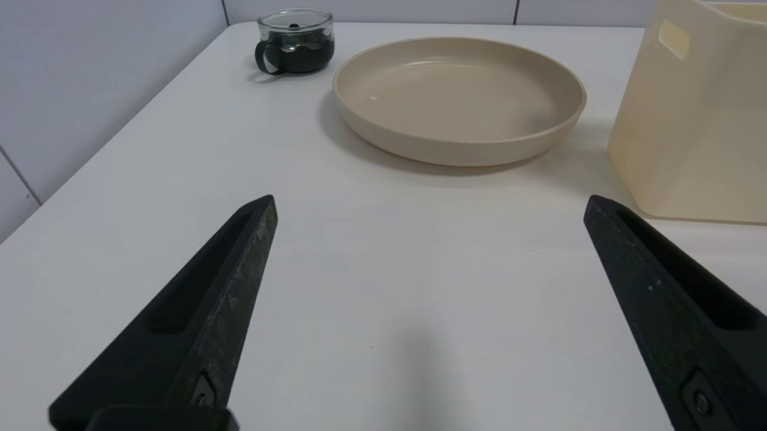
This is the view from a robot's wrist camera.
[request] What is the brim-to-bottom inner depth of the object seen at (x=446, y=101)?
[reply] About 28 mm
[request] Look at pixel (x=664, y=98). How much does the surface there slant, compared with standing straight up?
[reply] About 3 deg
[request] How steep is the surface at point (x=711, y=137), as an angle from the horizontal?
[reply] About 88 deg
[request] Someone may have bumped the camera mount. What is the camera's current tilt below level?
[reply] About 41 deg
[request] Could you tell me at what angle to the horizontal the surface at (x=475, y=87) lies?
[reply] About 3 deg
